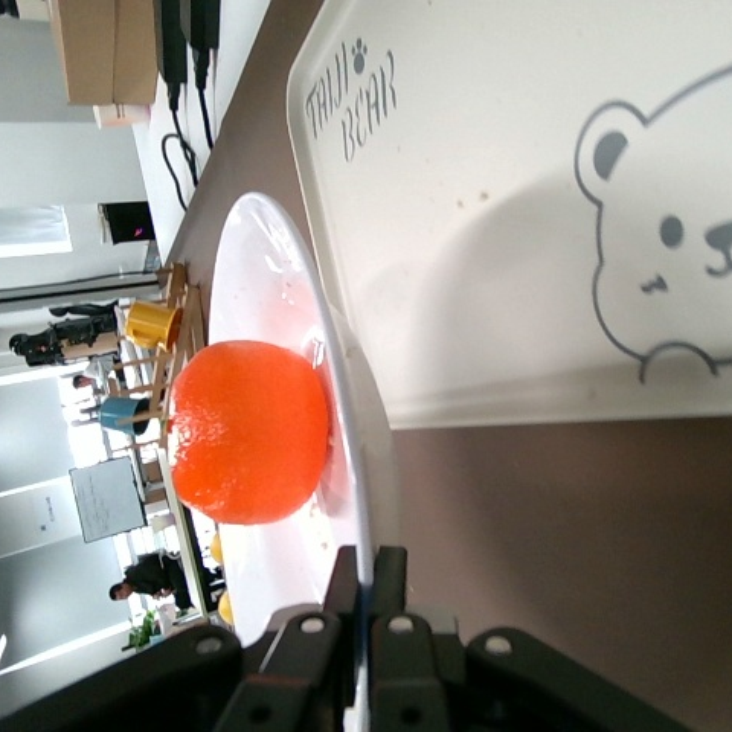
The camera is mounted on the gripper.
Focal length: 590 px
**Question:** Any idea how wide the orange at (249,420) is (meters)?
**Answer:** 0.053 m

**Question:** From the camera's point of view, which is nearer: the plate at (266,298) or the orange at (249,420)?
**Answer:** the orange

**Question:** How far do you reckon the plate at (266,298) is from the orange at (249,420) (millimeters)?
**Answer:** 63 mm

